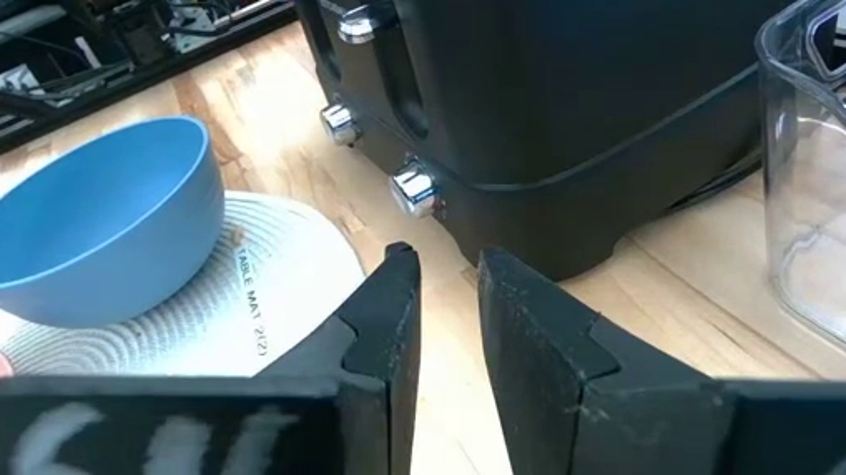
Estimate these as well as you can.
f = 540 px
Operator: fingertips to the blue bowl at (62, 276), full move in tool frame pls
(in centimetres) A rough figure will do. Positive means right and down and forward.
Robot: -17, 8, 13
